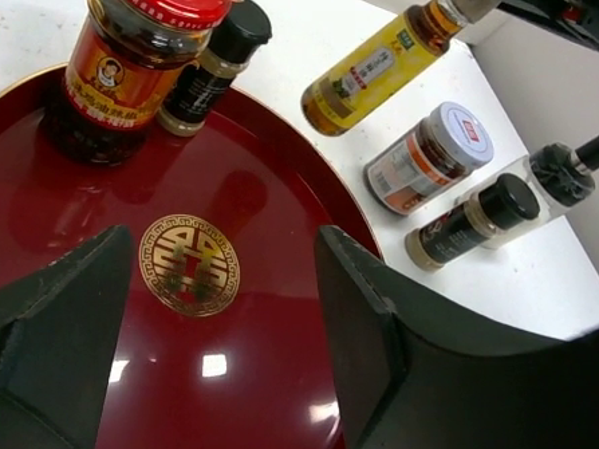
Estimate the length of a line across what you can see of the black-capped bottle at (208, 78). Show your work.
True size ≈ 10.8 cm
Edges: (169, 132), (260, 8)
Size in the image = √((260 − 169)² + (132 − 8)²) = 154 px
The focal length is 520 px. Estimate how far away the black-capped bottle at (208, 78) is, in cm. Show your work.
Depth = focal length × true size ÷ size in the image = 520 × 10.8 ÷ 154 = 36.5 cm
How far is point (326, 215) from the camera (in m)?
0.421
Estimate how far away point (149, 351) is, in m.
0.288
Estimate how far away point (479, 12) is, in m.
0.301
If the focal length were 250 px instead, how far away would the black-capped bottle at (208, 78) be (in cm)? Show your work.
Depth = focal length × true size ÷ size in the image = 250 × 10.8 ÷ 154 = 17.5 cm
